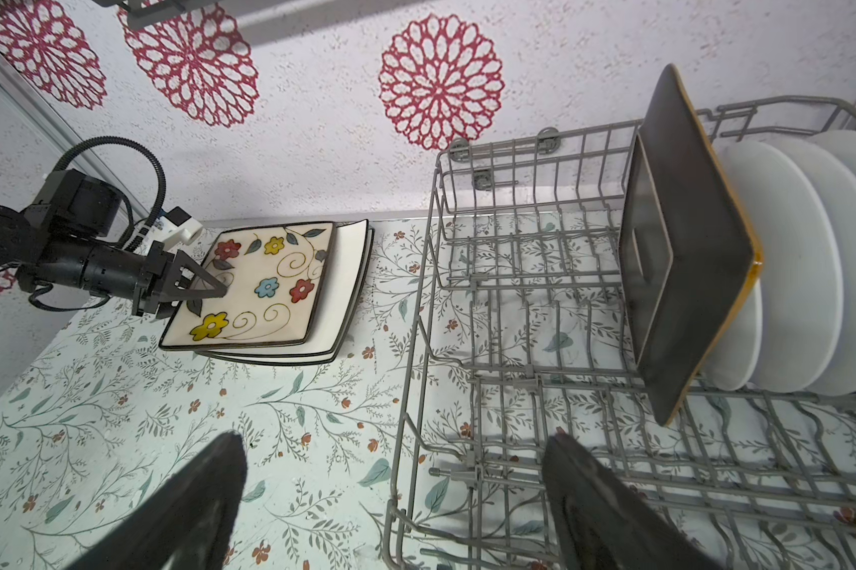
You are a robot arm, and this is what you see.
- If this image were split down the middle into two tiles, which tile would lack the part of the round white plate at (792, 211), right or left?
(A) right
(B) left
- B
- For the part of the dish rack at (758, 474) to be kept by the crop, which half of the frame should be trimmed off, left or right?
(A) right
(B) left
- B
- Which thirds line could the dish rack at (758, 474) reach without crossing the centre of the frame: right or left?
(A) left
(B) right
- B
